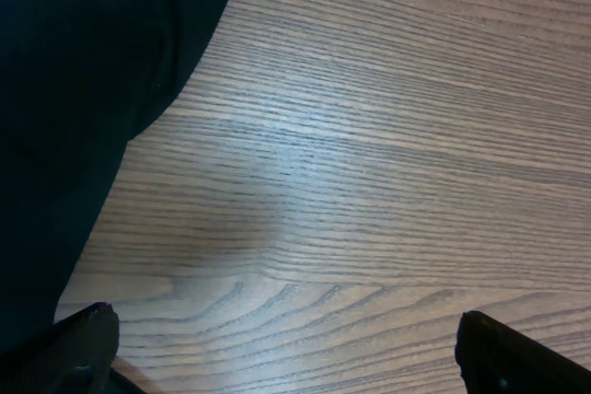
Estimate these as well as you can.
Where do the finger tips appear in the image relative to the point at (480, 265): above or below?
below
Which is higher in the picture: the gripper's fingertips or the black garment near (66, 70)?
the black garment near (66, 70)
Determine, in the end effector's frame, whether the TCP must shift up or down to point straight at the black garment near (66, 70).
up
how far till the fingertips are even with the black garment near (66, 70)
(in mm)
97 millimetres
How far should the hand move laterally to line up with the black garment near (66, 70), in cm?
10.1 centimetres left
